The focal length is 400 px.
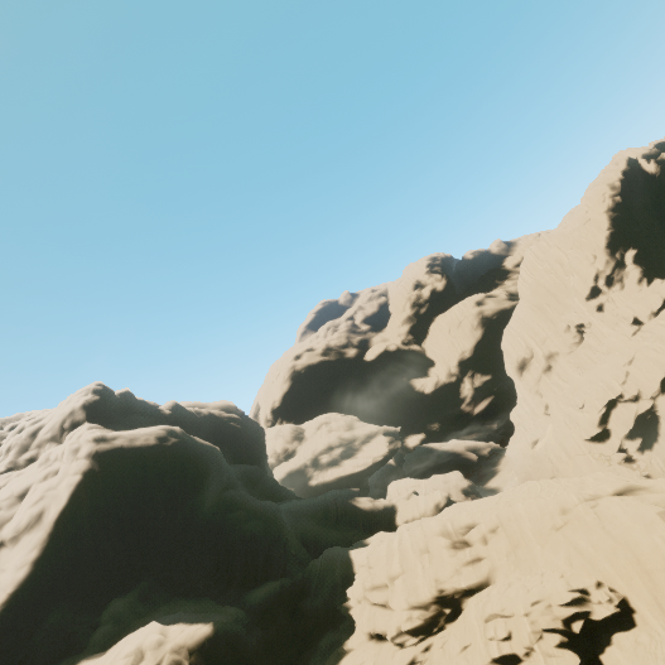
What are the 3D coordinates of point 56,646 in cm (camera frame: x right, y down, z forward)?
(-1602, 1822, 2550)

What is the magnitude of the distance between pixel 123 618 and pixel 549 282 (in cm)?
7649

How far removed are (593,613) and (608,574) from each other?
1.97 m

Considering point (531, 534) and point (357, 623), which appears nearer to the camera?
point (531, 534)

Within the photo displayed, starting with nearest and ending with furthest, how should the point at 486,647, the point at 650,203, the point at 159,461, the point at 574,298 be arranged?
the point at 486,647
the point at 159,461
the point at 650,203
the point at 574,298

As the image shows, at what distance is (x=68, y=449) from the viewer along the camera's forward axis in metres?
38.6

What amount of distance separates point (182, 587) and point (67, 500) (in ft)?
36.4

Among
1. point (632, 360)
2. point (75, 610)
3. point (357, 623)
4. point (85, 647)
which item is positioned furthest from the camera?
point (632, 360)

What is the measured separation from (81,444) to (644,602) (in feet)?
138

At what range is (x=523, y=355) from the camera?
76.5 meters

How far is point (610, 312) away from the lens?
58186mm

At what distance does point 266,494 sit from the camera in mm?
57646

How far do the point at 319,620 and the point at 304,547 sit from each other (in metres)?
12.6

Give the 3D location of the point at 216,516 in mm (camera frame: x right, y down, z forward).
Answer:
(-10598, 16893, 38985)

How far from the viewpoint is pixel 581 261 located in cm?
6008

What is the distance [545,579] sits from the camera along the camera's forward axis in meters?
19.0

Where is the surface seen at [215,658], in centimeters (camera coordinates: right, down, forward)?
(-628, 1758, 2335)

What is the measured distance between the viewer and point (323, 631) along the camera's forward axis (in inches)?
1103

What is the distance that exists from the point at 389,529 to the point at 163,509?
81.8ft

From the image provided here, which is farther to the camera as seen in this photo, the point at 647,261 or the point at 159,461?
the point at 647,261

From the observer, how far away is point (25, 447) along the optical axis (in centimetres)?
4555

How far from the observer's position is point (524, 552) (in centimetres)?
2195
